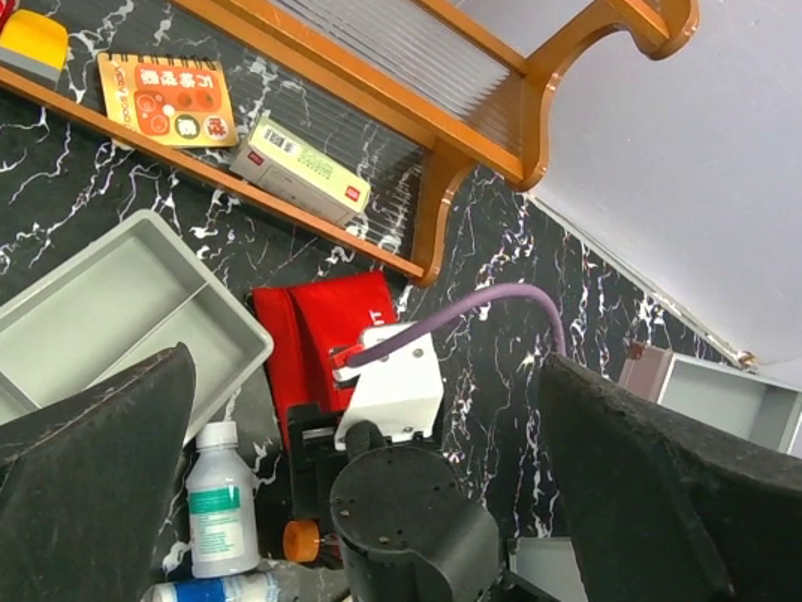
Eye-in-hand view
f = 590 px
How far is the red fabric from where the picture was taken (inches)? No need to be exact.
19
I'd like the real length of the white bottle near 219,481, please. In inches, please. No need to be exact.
4
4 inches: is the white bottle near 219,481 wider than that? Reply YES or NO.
NO
